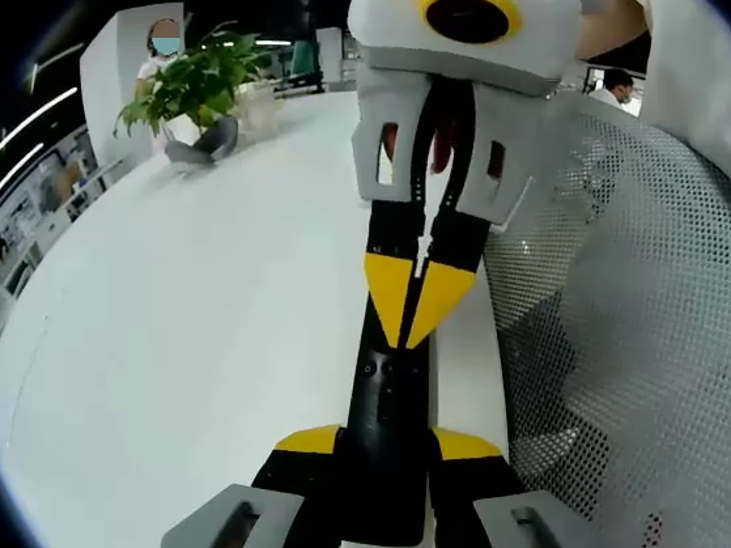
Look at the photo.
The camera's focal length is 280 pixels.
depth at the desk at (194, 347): 16.6 centimetres
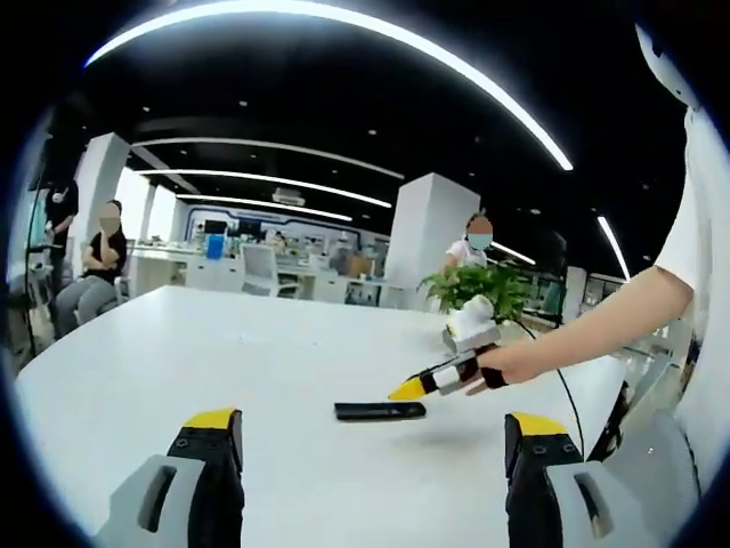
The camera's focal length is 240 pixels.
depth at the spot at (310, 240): 432.1 centimetres
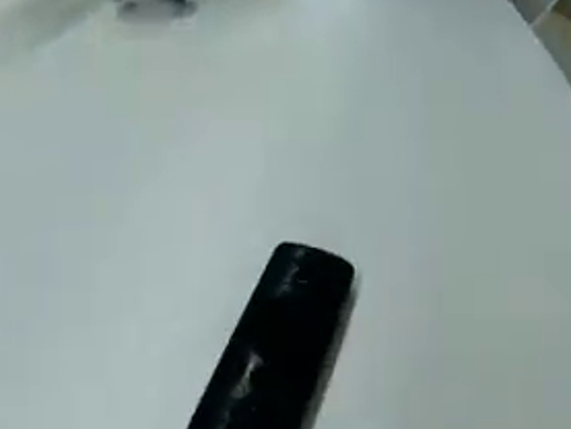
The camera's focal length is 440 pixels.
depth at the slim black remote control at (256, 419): 14.2 centimetres
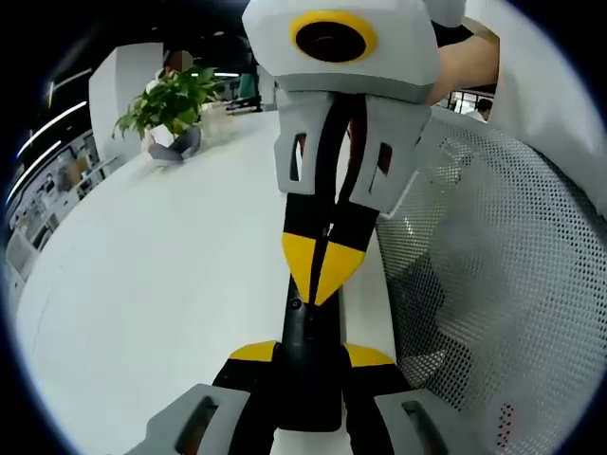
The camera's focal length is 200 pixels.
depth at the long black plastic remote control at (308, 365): 9.5 centimetres
